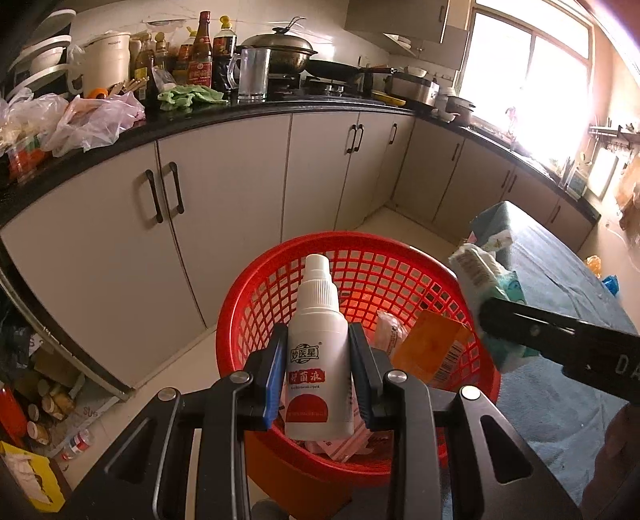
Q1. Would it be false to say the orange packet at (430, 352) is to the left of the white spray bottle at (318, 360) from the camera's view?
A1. Yes.

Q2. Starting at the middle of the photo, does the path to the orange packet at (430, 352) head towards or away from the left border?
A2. Away from.

